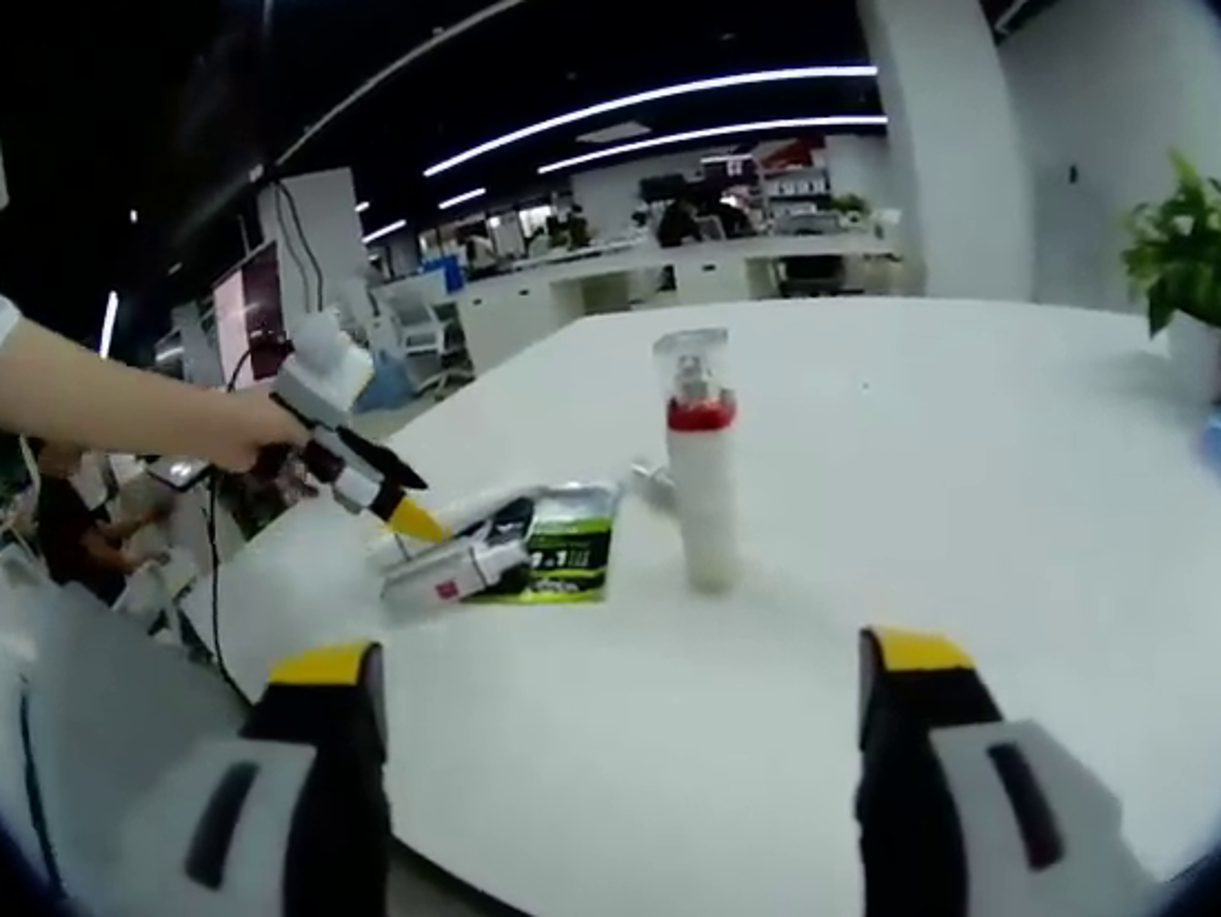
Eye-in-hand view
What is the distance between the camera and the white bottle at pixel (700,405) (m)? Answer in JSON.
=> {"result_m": 0.250}
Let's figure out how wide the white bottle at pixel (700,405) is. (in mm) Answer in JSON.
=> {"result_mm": 38}
